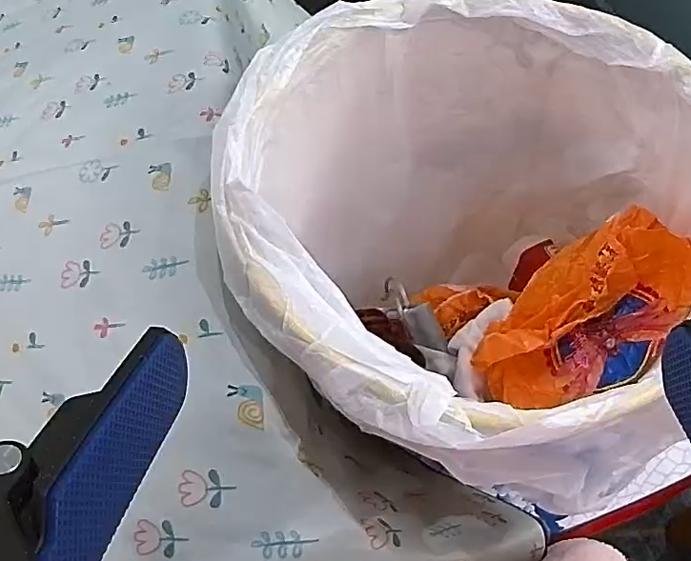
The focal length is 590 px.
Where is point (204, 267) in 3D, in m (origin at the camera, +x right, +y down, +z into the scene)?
(-0.065, -0.005, 0.269)

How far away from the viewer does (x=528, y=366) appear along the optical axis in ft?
1.073

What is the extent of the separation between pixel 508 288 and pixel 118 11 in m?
0.370

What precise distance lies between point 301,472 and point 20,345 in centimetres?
15.6

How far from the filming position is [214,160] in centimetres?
25.5

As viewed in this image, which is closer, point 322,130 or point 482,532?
point 482,532

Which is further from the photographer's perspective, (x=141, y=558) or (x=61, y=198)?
(x=61, y=198)

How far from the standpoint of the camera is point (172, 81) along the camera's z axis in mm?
338

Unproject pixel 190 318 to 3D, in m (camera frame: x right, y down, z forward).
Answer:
(-0.069, 0.018, 0.258)

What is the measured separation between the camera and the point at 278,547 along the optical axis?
209 millimetres

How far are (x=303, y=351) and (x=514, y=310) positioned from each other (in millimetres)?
165

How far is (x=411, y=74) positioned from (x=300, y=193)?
3.84 inches

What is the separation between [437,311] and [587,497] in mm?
175

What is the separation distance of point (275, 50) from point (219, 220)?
3.91 inches

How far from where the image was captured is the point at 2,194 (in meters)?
0.319

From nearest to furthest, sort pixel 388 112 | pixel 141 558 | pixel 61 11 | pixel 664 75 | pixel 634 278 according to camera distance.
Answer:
pixel 141 558 → pixel 664 75 → pixel 634 278 → pixel 388 112 → pixel 61 11

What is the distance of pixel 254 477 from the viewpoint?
0.221 m

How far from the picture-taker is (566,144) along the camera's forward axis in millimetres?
359

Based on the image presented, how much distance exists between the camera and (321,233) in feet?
1.161

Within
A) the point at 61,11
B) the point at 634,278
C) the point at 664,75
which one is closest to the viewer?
the point at 664,75

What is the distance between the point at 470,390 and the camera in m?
0.337

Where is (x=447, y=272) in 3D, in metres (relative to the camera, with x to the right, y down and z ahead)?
(0.081, -0.006, 0.471)
